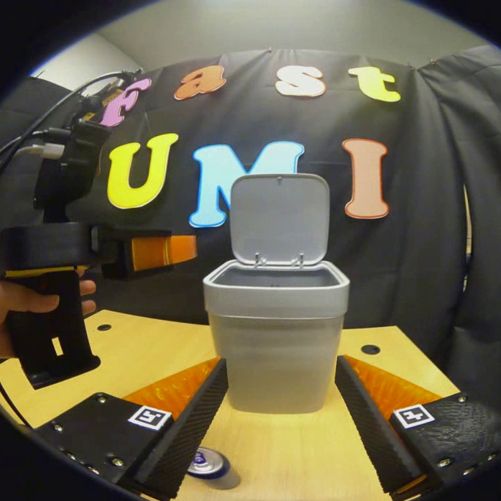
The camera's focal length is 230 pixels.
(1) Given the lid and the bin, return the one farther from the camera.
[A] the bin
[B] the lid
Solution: [B]
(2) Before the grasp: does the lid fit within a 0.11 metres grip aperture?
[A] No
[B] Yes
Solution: [A]
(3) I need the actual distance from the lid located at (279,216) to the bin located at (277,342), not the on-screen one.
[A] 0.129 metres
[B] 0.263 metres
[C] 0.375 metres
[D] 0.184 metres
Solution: [B]
